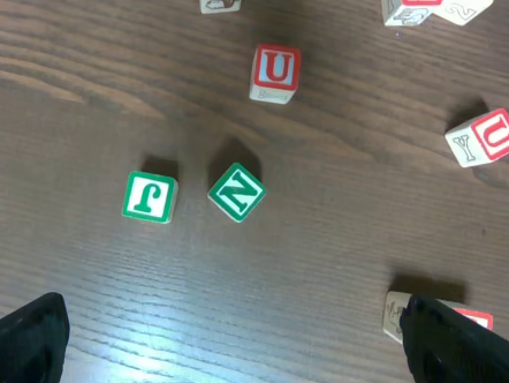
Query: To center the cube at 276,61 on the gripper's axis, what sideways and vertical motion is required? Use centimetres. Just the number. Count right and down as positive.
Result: [3.1, -3.4]
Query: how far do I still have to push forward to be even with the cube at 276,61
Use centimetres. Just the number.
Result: 19.5
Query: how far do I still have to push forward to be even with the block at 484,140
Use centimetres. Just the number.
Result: 17.6
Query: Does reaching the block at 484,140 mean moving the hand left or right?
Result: right
